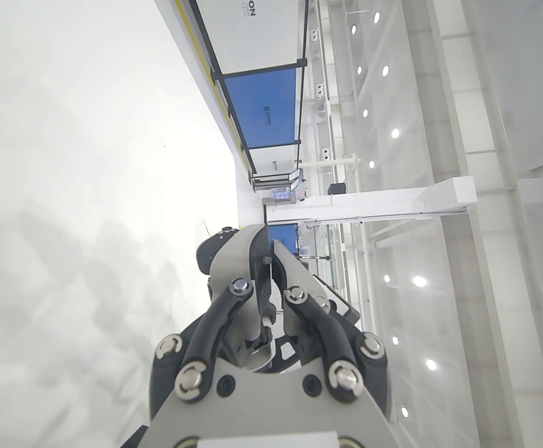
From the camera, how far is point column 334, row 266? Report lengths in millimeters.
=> Approximately 5033 mm.
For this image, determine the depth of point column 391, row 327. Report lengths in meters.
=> I'd say 4.141 m.
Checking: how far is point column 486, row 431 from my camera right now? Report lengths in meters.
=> 2.175 m from the camera.
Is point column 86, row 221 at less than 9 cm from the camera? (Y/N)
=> N
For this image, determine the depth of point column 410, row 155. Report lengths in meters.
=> Looks like 3.654 m.
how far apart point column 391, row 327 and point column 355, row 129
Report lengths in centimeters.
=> Estimated: 442.8 cm.
